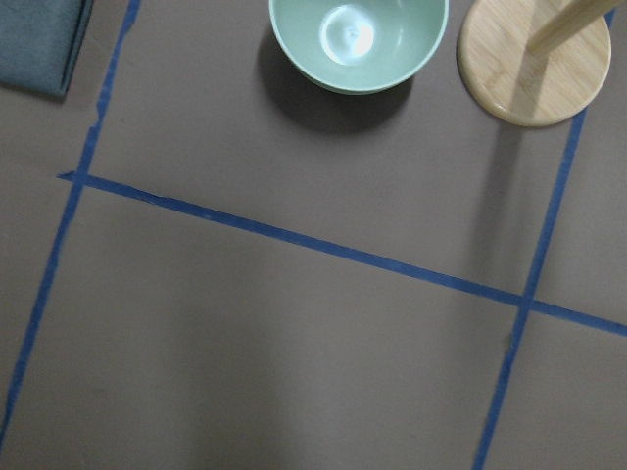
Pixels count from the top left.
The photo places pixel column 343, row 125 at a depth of 15.3 inches.
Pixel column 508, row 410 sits 15.6 inches from the camera.
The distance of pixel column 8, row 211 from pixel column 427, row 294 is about 14.2 inches.
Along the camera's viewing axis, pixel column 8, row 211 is 14.9 inches out.
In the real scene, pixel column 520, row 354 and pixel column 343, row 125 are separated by 9.9 inches, point to point.
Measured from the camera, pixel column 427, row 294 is 15.4 inches away.
